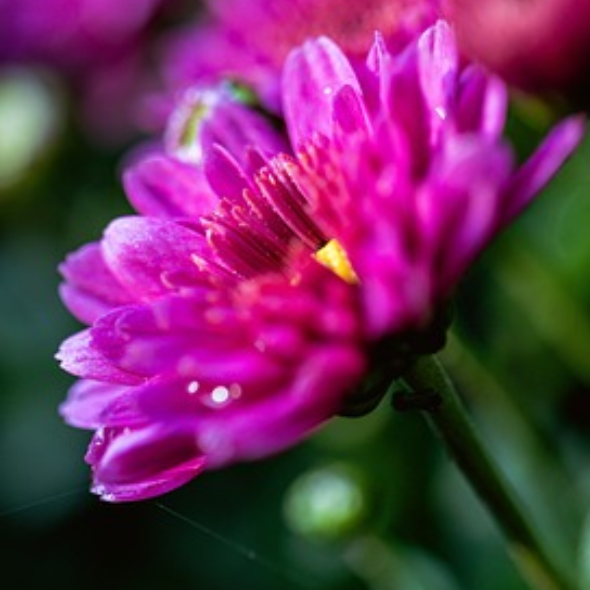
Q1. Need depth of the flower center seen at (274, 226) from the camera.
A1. approximately 23.5 centimetres

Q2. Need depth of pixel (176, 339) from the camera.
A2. approximately 21.8 centimetres

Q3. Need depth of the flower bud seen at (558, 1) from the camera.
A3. approximately 24.1 centimetres

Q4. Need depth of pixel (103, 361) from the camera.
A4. approximately 22.3 centimetres

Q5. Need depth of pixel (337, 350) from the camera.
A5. approximately 21.3 centimetres

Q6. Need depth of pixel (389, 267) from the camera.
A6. approximately 21.2 centimetres

